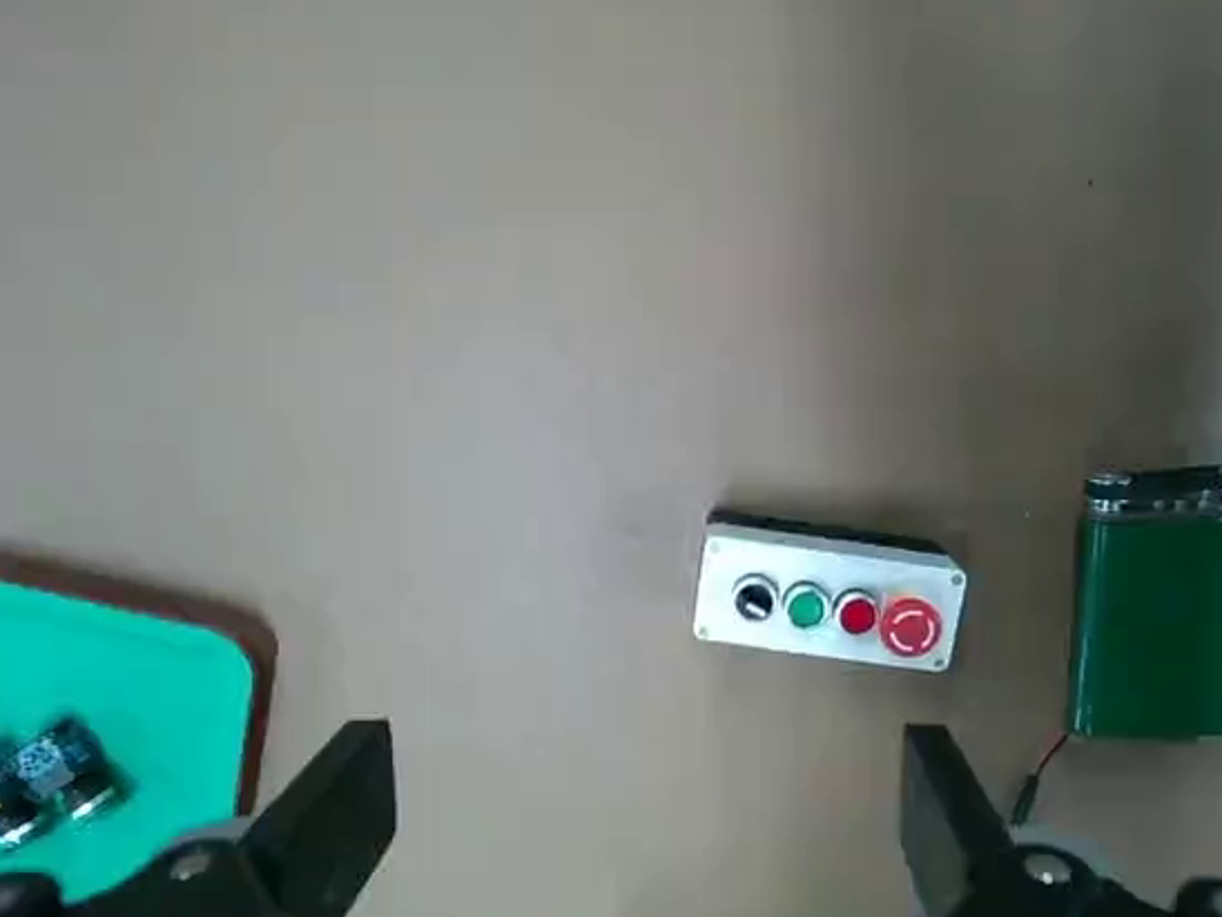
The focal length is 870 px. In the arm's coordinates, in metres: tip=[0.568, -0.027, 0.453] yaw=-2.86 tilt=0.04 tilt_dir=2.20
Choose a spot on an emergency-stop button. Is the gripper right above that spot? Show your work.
Emergency-stop button: pixel (910, 628)
Going straight down, the gripper lands at: (688, 419)
Offset right in the picture: about 0.139 m
Offset up in the picture: about -0.123 m
Picture right, in the arm's axes = (cos(yaw), sin(yaw)) = (cos(-2.86), sin(-2.86)) = (-0.961, -0.278)
Picture up, in the arm's axes = (-sin(yaw), cos(yaw)) = (0.278, -0.961)
Move = offset right * picture right + offset up * picture up = 0.139 * (-0.961, -0.278) + (-0.123) * (0.278, -0.961) = (-0.168, 0.080) m
Goal = tip + move = (0.568, -0.027) + (-0.168, 0.080) = (0.400, 0.053) m
Distance to move = sqrt((-0.168)^2 + 0.080^2) = 0.186 m
Lined up (within 0.02 m)? 0.186 >= 0.02, so no
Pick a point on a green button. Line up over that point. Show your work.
Green button: pixel (808, 605)
Going straight down, the gripper lands at: (688, 419)
Offset right in the picture: about 0.076 m
Offset up in the picture: about -0.112 m
Picture right, in the arm's axes = (cos(yaw), sin(yaw)) = (cos(-2.86), sin(-2.86)) = (-0.961, -0.278)
Picture up, in the arm's axes = (-sin(yaw), cos(yaw)) = (0.278, -0.961)
Move = offset right * picture right + offset up * picture up = 0.076 * (-0.961, -0.278) + (-0.112) * (0.278, -0.961) = (-0.104, 0.087) m
Goal = tip + move = (0.568, -0.027) + (-0.104, 0.087) = (0.464, 0.060) m
Distance to move = sqrt((-0.104)^2 + 0.087^2) = 0.136 m
Lined up to begin with (within 0.02 m)? 0.136 >= 0.02, so no
